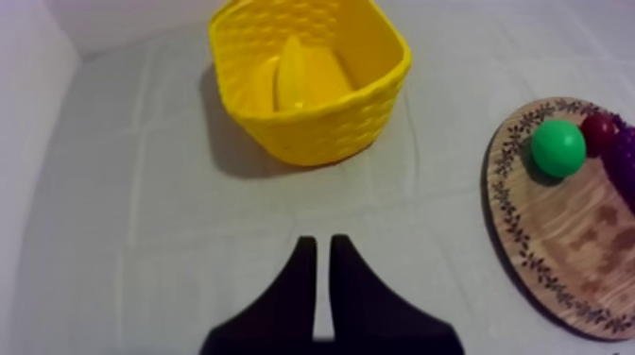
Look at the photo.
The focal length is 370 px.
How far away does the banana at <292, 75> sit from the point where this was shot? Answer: Around 48.1 cm
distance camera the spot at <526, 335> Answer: Around 28.9 cm
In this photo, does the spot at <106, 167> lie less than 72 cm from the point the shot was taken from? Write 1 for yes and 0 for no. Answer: 1
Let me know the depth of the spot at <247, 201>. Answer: Around 40.8 cm
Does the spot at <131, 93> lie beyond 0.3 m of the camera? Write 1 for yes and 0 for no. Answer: 1
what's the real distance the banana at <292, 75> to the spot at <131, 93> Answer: Around 27.9 cm
